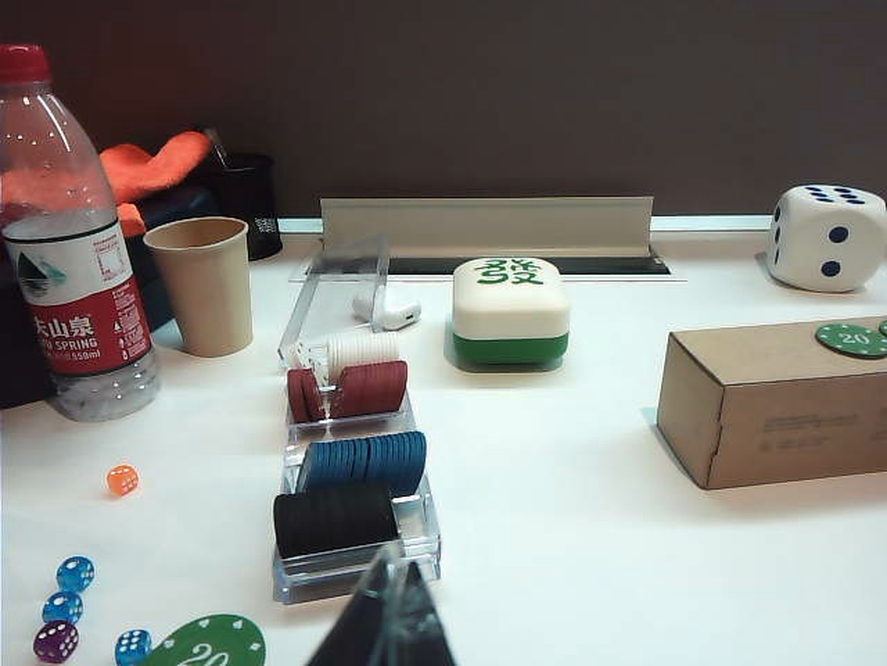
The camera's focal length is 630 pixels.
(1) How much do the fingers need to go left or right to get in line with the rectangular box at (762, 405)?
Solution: Approximately 16.8 centimeters right.
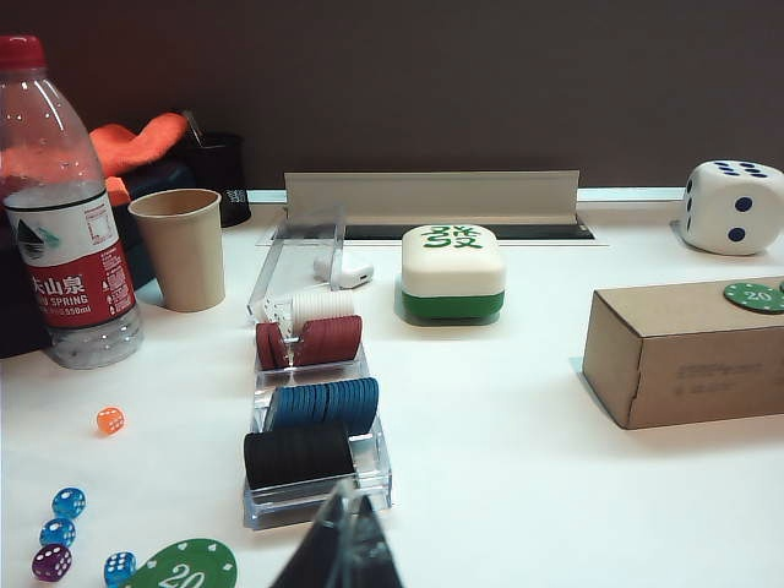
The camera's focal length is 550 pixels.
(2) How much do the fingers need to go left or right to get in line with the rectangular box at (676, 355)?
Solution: Approximately 16.9 centimeters right.
